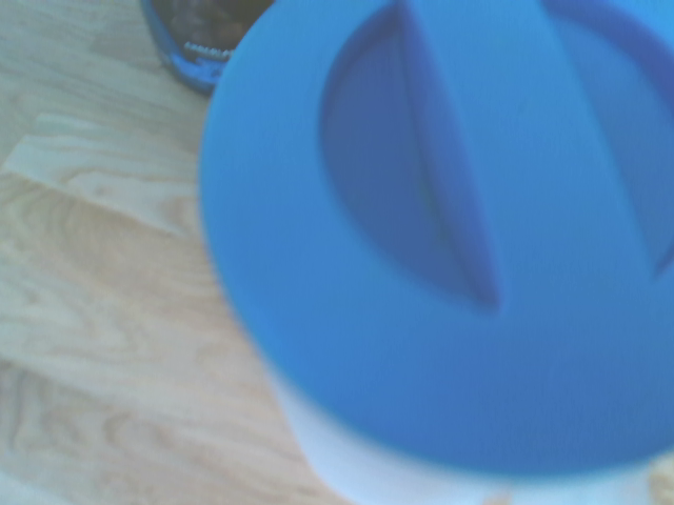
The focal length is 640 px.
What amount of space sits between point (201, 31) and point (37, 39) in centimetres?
15.5

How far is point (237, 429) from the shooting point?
0.341 metres

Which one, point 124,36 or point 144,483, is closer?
point 144,483

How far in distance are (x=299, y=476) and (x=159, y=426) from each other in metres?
0.080

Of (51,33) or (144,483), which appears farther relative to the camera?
(51,33)

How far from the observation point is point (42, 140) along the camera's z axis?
16.44 inches

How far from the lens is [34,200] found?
0.399m

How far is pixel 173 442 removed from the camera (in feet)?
1.114

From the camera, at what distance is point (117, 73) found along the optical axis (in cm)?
44.3

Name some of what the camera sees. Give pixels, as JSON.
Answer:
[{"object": "blue lid", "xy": [453, 242]}]

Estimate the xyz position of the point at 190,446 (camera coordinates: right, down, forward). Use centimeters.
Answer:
(-7.7, 10.2, 33.8)

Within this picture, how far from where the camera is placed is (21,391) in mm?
351

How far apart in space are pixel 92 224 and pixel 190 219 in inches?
2.31

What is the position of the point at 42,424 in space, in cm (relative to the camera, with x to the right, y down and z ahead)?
(-15.7, 9.1, 34.4)

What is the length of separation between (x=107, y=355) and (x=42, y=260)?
0.074 metres

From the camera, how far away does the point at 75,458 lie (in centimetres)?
33.7

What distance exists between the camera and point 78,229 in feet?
1.283
